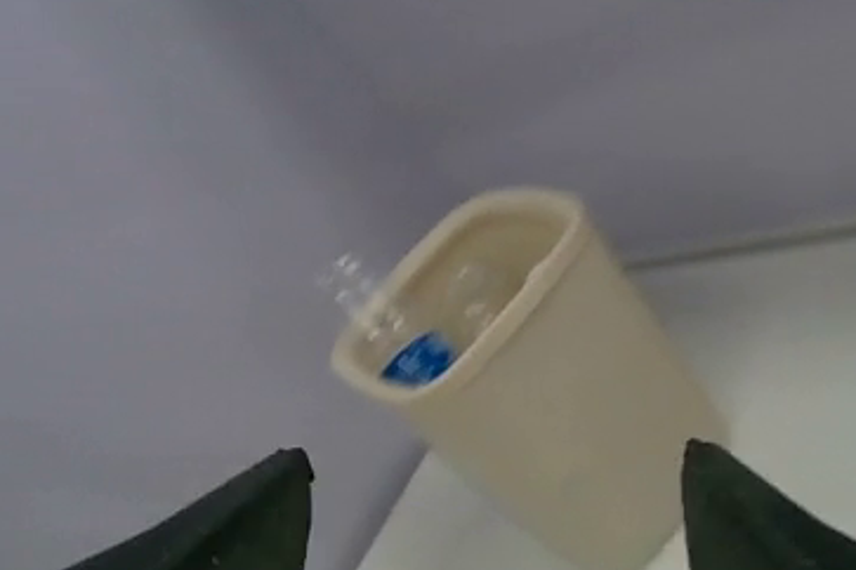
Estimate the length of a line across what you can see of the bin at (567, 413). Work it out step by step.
Actual span ≈ 18.4 cm
Edges: (469, 478), (631, 284)
Span in the image = √((631 − 469)² + (478 − 284)²) = 253 px
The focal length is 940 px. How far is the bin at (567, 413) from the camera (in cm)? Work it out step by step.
Distance from the camera = focal length × actual span / span in the image = 940 × 18.4 / 253 = 68.4 cm
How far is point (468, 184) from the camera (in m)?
1.17
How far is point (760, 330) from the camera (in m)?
0.87
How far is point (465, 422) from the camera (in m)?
0.63
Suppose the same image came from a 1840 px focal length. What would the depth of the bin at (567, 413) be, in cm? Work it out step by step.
Distance from the camera = focal length × actual span / span in the image = 1840 × 18.4 / 253 = 133.8 cm
